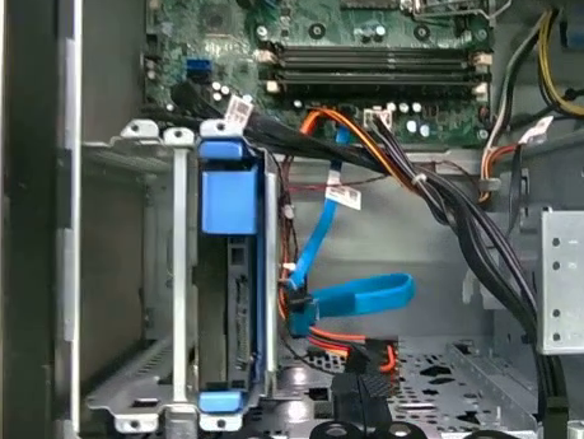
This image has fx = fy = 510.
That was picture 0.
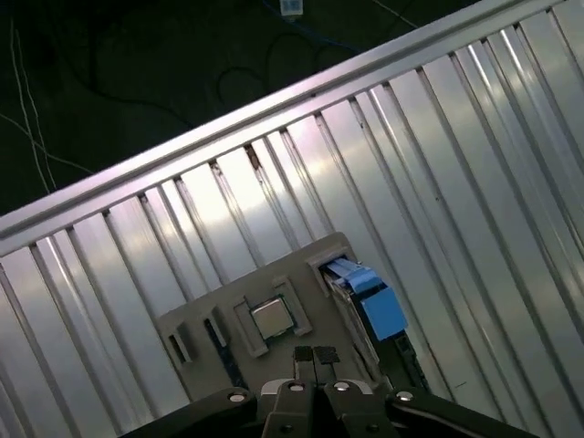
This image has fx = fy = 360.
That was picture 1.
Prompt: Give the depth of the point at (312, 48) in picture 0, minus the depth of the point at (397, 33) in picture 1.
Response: -35.0 in

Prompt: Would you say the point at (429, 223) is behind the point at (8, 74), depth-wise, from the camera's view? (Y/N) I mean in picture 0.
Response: Y

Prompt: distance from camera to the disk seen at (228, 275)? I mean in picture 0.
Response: 8.7 in

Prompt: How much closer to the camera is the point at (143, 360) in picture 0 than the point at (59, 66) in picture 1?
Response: 35.0 in

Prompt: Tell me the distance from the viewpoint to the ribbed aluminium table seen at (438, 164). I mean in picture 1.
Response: 15.1 in

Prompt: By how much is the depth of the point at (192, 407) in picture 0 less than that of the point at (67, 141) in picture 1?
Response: 37.9 in

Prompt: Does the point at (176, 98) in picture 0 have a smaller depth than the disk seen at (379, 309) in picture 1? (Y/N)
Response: N

